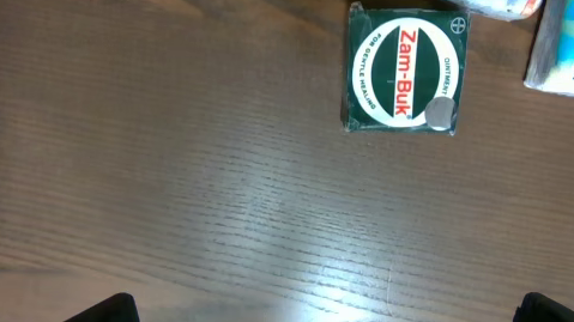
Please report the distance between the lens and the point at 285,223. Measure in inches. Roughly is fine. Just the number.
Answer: 10
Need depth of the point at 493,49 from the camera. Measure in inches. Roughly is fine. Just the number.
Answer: 8
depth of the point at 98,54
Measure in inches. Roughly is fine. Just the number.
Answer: 9
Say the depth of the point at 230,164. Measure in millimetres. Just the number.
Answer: 247
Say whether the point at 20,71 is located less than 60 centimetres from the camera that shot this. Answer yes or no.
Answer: Yes
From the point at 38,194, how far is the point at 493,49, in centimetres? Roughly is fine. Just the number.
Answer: 30
